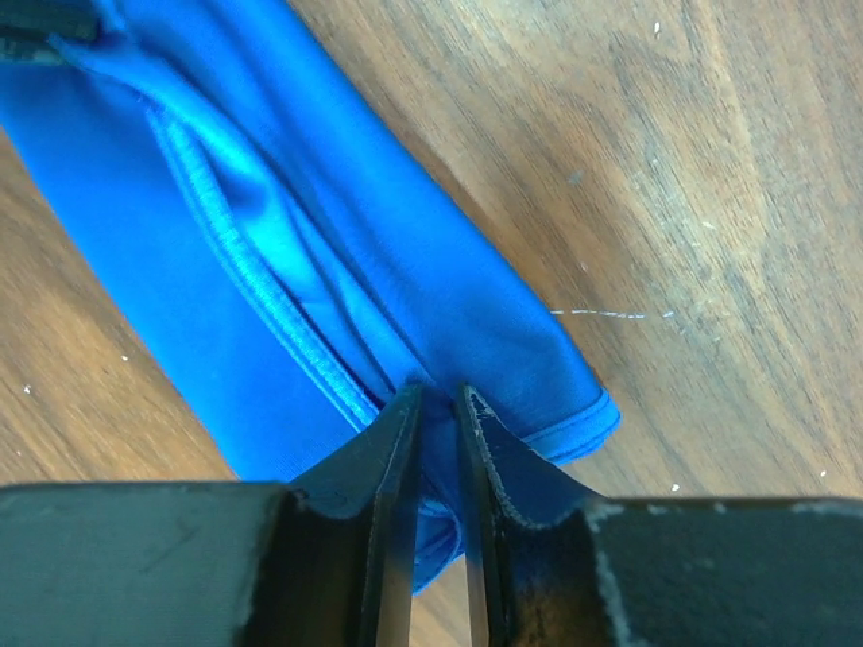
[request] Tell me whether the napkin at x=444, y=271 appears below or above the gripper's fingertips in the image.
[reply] above
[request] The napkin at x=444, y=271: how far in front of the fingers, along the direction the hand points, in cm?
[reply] 1.7 cm
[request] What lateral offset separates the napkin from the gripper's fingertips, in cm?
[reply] right: 0.2 cm
